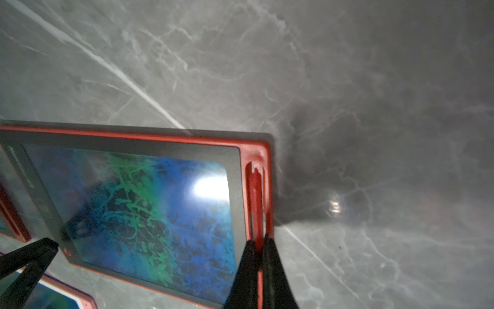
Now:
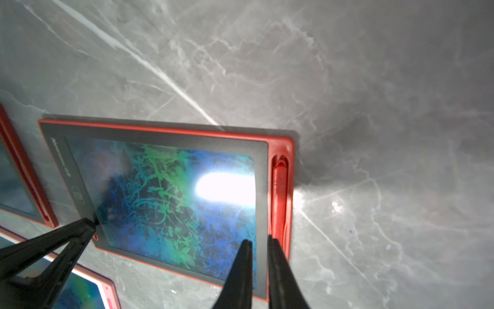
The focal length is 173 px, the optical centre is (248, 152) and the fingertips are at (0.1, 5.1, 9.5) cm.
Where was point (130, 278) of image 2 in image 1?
[110, 294]
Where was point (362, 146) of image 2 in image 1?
[349, 151]
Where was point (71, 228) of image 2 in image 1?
[27, 251]
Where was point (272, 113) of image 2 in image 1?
[243, 114]
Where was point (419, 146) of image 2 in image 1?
[416, 150]
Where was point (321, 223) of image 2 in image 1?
[306, 238]
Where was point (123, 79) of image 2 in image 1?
[76, 78]
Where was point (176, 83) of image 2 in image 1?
[134, 81]
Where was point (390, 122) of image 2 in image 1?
[381, 121]
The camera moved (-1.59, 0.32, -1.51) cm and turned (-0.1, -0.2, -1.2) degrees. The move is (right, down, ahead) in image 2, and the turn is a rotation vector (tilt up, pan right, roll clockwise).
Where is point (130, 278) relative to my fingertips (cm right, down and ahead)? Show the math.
Match in image 1: (110, 294)
Lens distortion: small
With the camera's turn undone = (110, 294) rotated by (0.1, 0.2, 1.2) degrees = (108, 290)
Shift in x = 108 - 130 = -22 px
Pixels from centre = 108 - 248 = -140 px
Depth = (focal length * move right - pixels from centre * move ahead) / shift = (173 * (-1.59) - (-140) * (-1.51)) / (-22) = (-275.07 - 211.4) / (-22) = -486.47 / (-22) = 22.1 cm
Right of the camera ~ -15.2 cm
Down from the camera ~ 15.0 cm
Offset = (right, down, depth) - fingertips = (-15.2, 15.0, 22.1) - (0.1, 5.1, 9.5) = (-15.3, 9.9, 12.6) cm
Would the fingertips close on that exact spot? no
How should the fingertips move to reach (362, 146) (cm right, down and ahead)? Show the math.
Match in image 1: (349, 151)
Lens distortion: small
With the camera's turn undone = (349, 151) rotated by (0.1, 0.2, 1.2) degrees = (350, 153)
Shift in x = 350 - 362 = -12 px
Pixels from centre = 350 - 248 = 102 px
Depth = (focal length * move right - pixels from centre * move ahead) / shift = (173 * (-1.59) - 102 * (-1.51)) / (-12) = (-275.07 - (-154.02)) / (-12) = -121.05 / (-12) = 10.1 cm
Right of the camera = (x - centre x) * depth / focal length = (362 - 248) * 10.1 / 173 = 6.7 cm
Down from the camera = (y - centre y) * depth / focal length = (146 - 152) * 10.1 / 173 = -0.4 cm
Offset = (right, down, depth) - fingertips = (6.7, -0.4, 10.1) - (0.1, 5.1, 9.5) = (6.6, -5.5, 0.6) cm
Would the fingertips close on that exact spot? no
